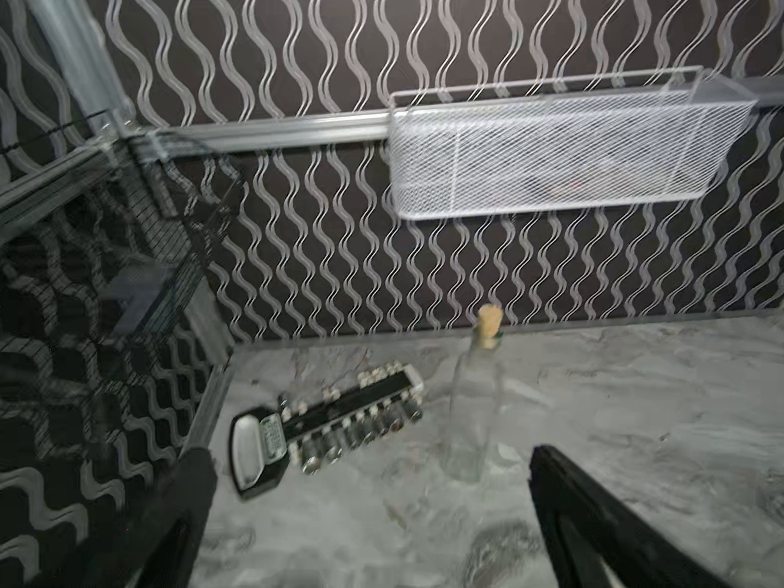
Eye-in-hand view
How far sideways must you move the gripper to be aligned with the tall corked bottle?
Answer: right: 11.1 cm
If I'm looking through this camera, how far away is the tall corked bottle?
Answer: 35.4 cm
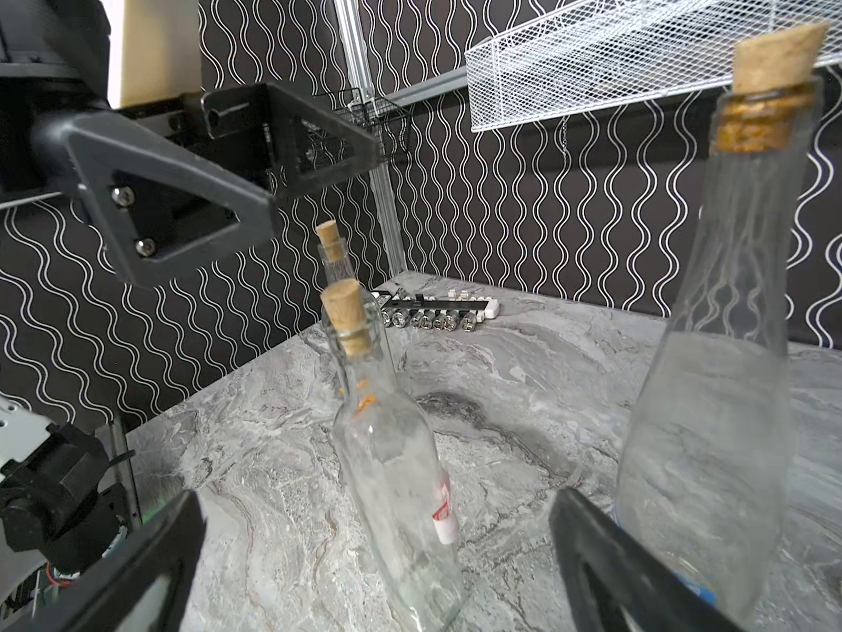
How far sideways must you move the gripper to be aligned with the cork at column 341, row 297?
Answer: left: 2.1 cm
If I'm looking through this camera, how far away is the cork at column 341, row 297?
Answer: 18.0 cm
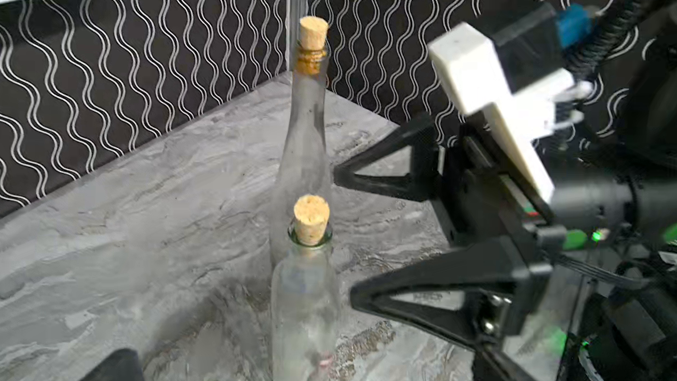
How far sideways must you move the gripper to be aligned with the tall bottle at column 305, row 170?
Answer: left: 0.5 cm
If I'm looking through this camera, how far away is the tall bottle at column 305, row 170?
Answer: 33.7 cm
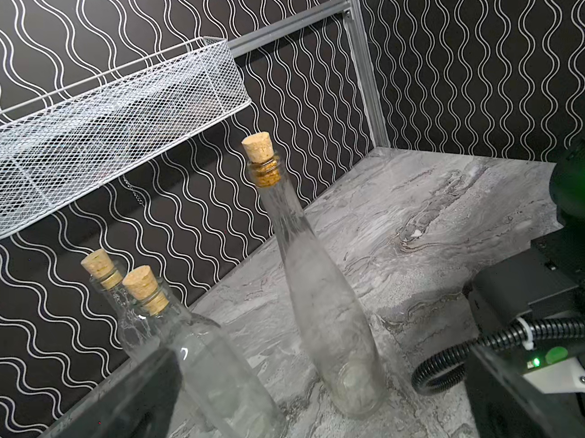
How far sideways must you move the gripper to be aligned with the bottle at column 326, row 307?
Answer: right: 0.2 cm
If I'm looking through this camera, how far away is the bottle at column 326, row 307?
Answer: 29.0 cm
